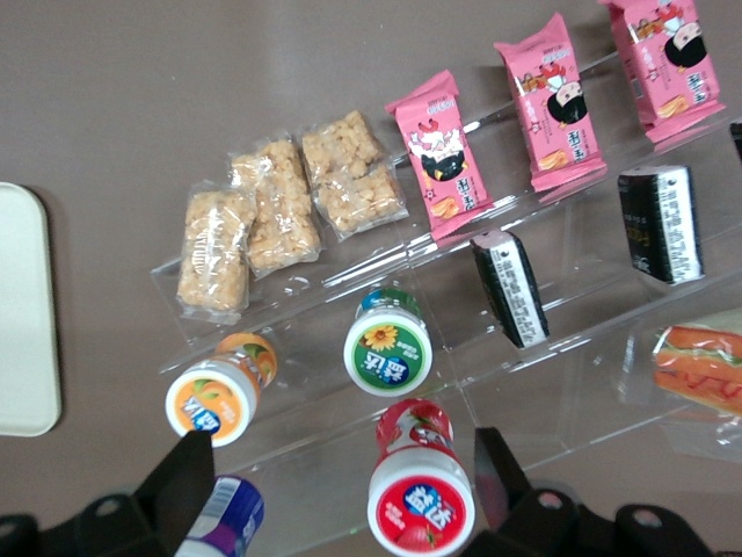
In the image, should the red-lidded bottle move up or down to reach the green gum?
a) up
b) down
a)
In relation to the red-lidded bottle, is the cream tray at (24, 315) right or left in the image?
a) left
b) right
a)
Taking the cream tray at (24, 315) as the fixed target, in which direction, right or left, must the green gum travel within the frame?
a) right
b) left
b)
Is the cream tray at (24, 315) farther from the camera or closer to it than the green gum?
a) closer
b) farther
b)
Quick one: the green gum narrower than 4 centimetres?
a) Yes
b) No
b)
With the red-lidded bottle as the destination, does the cream tray at (24, 315) travel closer to the camera or farther from the camera?
a) closer
b) farther
a)
To get the red-lidded bottle to the cream tray at (24, 315), which way does it have to go in the frame: down or up?
a) down
b) up
b)
